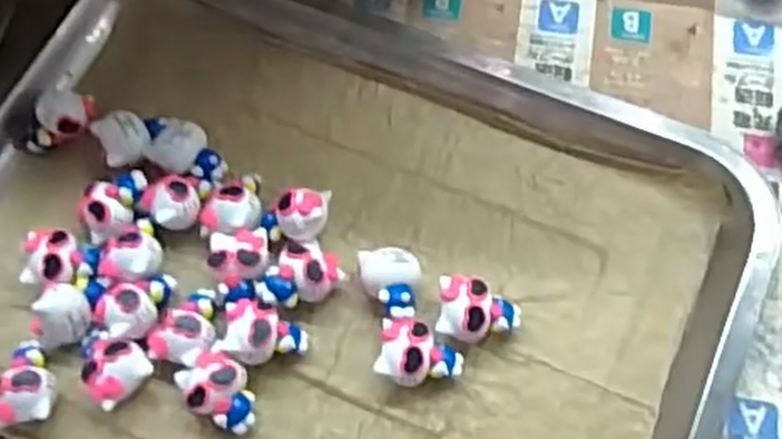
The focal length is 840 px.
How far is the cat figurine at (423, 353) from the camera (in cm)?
34.1
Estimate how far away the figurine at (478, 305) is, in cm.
34.8
